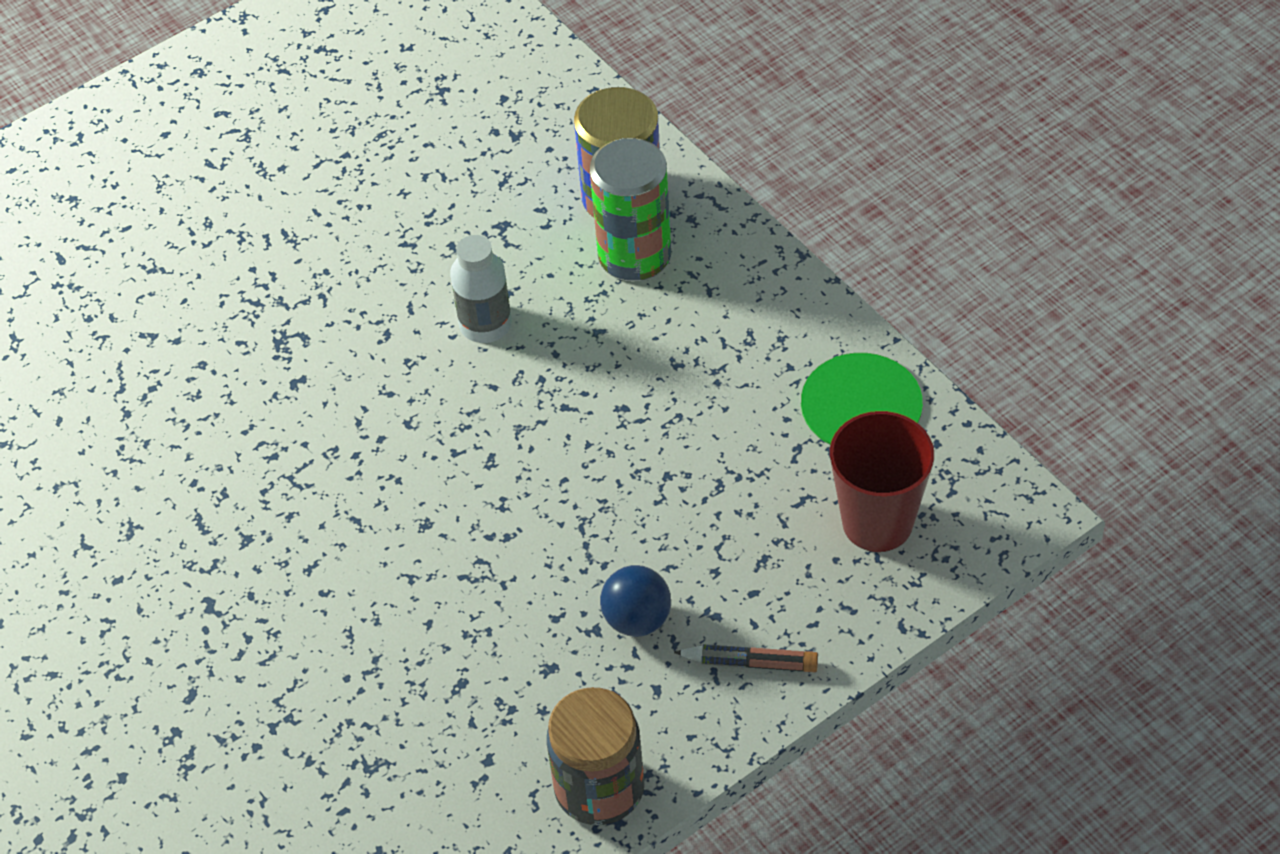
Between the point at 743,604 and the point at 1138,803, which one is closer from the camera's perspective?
the point at 743,604

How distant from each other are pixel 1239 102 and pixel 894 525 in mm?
1680

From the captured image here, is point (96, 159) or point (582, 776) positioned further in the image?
point (96, 159)

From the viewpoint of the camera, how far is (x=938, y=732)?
2.81m

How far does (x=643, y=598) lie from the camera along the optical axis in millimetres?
1877

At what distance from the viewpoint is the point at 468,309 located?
2.07 metres

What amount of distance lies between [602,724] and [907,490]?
1.017 ft

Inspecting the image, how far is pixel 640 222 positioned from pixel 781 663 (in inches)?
16.54

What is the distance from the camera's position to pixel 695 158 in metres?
2.22

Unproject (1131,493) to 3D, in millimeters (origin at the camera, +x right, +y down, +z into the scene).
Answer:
(612, 83, 2995)

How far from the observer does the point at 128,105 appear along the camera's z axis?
229.1 centimetres

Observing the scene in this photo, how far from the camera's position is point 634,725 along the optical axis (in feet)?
5.77

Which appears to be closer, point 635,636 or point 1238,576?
point 635,636

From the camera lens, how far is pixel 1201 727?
2.80 m

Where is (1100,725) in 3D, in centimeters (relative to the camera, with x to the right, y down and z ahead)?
(53.7, 34.8, 280.6)

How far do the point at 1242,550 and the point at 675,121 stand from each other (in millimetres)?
1013

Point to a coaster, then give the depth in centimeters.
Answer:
[857,391], 204.7 centimeters

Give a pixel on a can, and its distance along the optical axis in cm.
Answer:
(631, 209), 205.2 cm

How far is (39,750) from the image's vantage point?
1.88m
